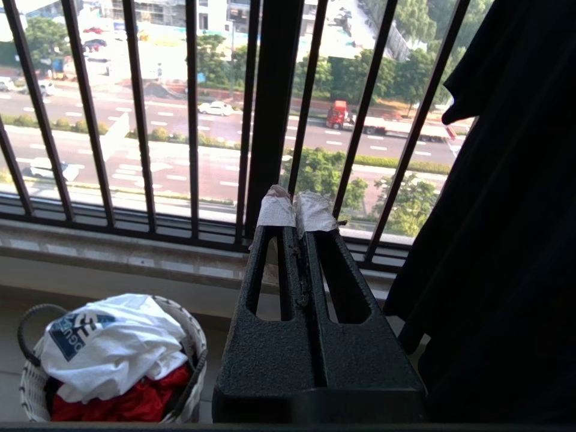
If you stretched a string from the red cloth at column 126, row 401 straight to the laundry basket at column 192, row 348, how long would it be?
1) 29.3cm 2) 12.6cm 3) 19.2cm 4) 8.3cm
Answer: 3
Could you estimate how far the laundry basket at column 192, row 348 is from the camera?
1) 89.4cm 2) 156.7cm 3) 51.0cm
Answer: 1
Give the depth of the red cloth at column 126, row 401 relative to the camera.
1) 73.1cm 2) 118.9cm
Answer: 1
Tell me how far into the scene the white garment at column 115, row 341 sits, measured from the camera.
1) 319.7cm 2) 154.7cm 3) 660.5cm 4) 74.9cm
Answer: 4
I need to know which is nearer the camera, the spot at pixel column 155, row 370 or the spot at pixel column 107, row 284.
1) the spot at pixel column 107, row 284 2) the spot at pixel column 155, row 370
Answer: 2
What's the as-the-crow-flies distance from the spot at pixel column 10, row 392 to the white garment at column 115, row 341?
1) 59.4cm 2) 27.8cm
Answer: 1
